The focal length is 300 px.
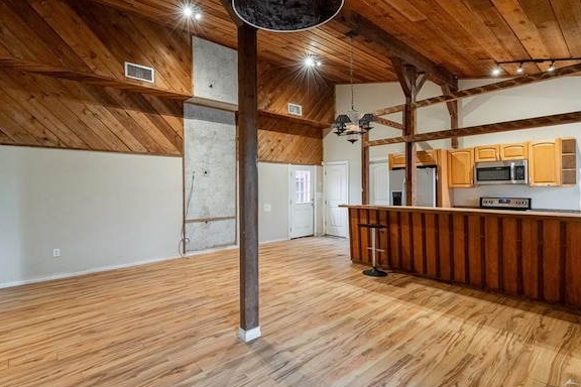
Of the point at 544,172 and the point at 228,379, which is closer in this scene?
the point at 228,379

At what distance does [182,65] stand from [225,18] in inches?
46.1

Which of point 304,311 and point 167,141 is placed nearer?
point 304,311

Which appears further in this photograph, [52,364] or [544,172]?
[544,172]

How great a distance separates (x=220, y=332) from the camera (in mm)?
2781

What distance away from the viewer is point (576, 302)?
10.8 ft

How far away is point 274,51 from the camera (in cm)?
591

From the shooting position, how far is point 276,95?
22.4ft

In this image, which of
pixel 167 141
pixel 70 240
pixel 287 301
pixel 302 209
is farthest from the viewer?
pixel 302 209

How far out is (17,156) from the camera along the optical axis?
400 cm

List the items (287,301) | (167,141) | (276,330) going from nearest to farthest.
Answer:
1. (276,330)
2. (287,301)
3. (167,141)

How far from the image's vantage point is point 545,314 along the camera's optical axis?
10.5 ft

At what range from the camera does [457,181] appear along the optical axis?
20.0 ft

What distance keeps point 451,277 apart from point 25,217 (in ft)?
19.4

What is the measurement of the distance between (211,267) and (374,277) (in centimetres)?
258

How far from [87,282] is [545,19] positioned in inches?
254

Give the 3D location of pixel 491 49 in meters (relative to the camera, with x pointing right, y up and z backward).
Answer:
(2.90, 2.08, -4.46)

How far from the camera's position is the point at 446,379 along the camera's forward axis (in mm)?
2137

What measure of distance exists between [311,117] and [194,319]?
18.9ft

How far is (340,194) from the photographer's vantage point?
807 cm

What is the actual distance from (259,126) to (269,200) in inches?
69.0

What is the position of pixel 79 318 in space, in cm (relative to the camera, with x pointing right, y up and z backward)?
(-216, -128, -303)

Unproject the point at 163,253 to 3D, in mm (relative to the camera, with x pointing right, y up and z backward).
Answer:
(-2305, -1087, -5423)
